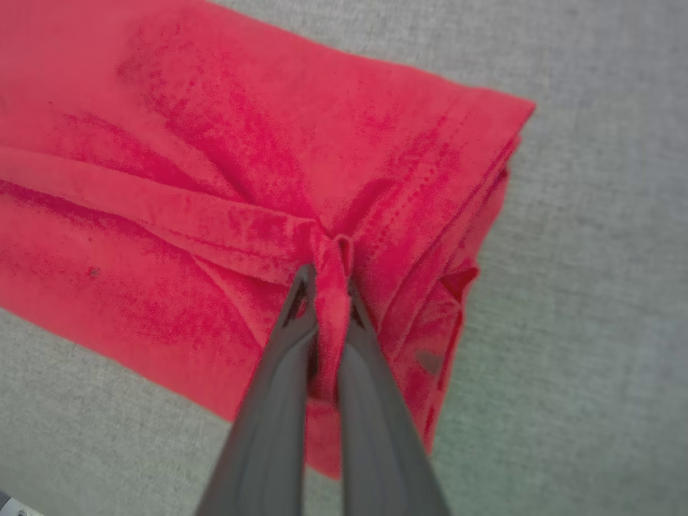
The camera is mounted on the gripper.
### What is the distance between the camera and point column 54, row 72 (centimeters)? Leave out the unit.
12.0

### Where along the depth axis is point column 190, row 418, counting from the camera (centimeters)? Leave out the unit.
11.7

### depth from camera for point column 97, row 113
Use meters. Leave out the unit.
0.115

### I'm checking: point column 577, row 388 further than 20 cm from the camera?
Nope.

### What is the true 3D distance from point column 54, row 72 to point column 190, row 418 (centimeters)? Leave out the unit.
13.8

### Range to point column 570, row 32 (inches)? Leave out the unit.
4.5

